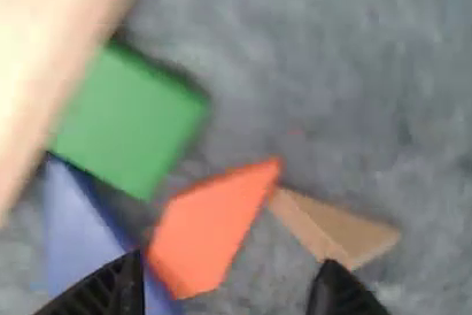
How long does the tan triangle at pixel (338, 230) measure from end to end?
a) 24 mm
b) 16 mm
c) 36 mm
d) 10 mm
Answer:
c
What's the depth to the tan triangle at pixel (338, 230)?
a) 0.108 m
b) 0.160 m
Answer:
b
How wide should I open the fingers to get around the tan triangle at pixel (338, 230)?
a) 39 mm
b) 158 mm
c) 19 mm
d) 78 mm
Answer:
c
